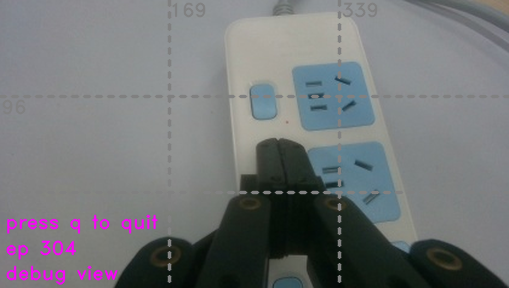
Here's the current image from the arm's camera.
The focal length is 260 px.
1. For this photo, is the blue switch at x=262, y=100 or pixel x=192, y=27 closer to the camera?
the blue switch at x=262, y=100
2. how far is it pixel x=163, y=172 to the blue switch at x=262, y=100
6.6 centimetres
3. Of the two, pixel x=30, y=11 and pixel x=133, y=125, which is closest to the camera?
pixel x=133, y=125
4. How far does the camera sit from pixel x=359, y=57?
13.2 centimetres
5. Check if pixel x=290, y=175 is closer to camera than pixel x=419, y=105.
yes
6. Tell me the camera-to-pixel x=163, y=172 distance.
14.2 centimetres
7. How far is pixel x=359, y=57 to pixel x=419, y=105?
5.8 centimetres
